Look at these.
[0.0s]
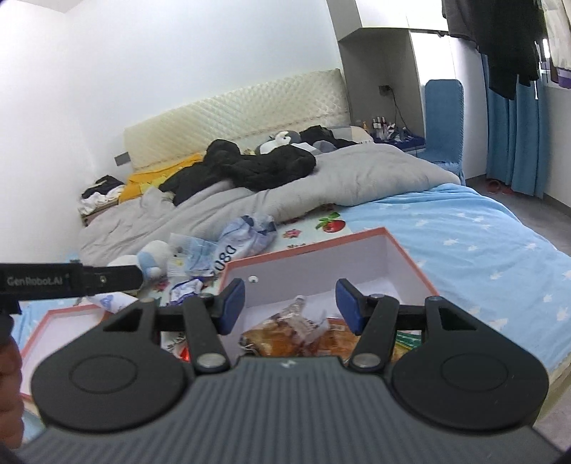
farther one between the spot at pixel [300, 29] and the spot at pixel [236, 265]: The spot at pixel [300, 29]
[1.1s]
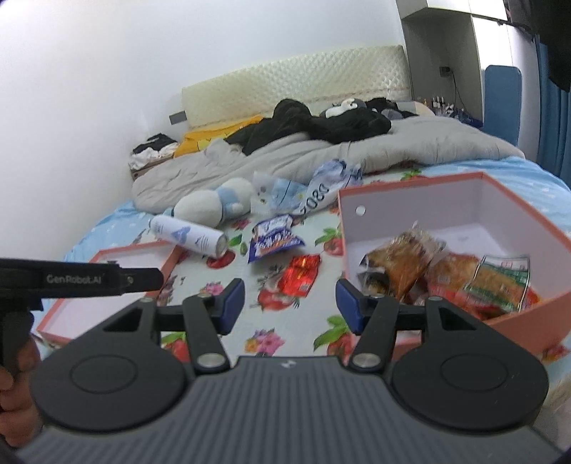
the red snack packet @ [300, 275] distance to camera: 0.45m
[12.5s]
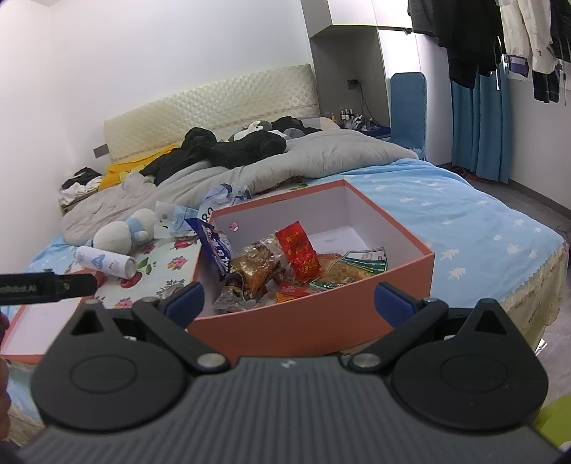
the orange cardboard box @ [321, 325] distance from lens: 0.28m
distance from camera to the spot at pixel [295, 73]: 1.91m
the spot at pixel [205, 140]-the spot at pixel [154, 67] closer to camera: The spot at pixel [205, 140]
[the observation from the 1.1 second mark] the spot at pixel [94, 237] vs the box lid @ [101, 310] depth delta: 0.39m
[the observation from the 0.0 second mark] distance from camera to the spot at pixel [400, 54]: 1.51m
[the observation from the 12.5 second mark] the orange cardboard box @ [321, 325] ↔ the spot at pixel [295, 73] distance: 2.09m
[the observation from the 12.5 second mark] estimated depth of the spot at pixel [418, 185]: 0.74m
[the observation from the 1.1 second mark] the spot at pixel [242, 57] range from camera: 1.78m
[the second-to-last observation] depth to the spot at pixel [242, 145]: 1.23m
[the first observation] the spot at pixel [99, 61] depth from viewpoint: 1.54m
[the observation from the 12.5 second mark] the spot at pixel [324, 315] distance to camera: 0.27m
